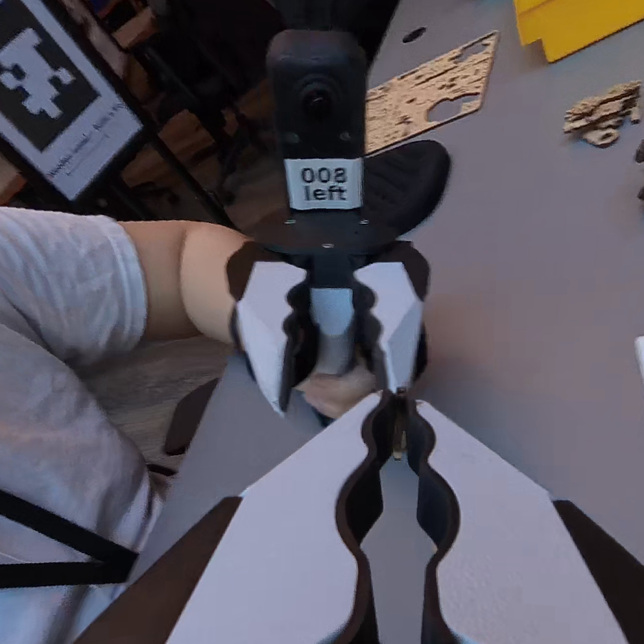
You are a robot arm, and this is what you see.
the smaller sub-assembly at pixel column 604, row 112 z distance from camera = 41.5 centimetres
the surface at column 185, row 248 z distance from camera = 51.1 centimetres
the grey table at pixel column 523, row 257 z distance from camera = 37.1 centimetres
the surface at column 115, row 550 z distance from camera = 37.5 centimetres
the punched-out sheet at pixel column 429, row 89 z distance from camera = 66.4 centimetres
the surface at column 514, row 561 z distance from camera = 7.2 centimetres
